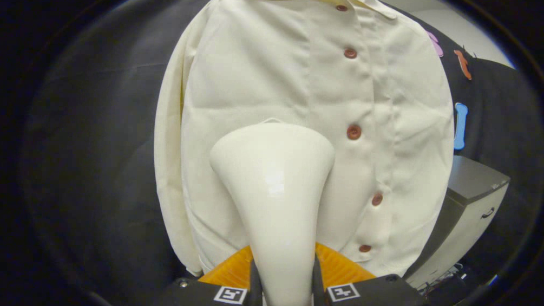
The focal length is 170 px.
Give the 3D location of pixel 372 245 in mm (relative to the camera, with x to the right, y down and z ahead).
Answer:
(119, 126, 154)

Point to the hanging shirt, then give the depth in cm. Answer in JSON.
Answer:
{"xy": [284, 76], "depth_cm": 14.3}

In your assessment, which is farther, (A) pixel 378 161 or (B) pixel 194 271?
(B) pixel 194 271

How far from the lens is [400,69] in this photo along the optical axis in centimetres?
13.5

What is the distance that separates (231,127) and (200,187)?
7.5 centimetres

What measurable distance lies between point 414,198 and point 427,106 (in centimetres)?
13.2

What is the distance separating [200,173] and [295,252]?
4.84 inches

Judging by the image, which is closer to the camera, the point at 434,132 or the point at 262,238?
the point at 262,238

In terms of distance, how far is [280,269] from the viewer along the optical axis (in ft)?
0.274

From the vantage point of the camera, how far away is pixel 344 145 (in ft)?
0.482

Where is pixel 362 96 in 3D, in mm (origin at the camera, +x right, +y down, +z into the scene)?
(84, -64, 141)

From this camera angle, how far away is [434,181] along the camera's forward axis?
0.149 metres

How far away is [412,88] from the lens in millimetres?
137

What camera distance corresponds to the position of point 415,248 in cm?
14.7

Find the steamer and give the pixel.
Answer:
(276, 183)

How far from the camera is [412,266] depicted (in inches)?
7.14

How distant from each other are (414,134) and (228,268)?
225 mm

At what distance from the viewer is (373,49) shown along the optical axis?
130mm
